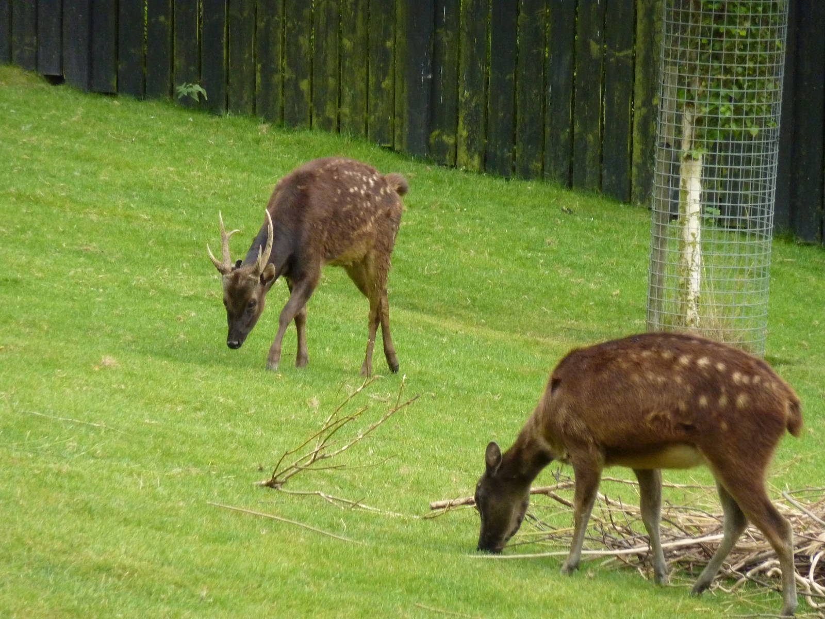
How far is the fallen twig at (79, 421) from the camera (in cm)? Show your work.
Edges: (24, 412), (123, 431)
Real size ~ 32.4 cm
Apparent size = sqrt((123 - 24)**2 + (431 - 412)**2) = 101 px
Focal length ~ 7140 px
Depth = focal length * real size / apparent size = 7140 * 32.4 / 101 = 2290.5 cm
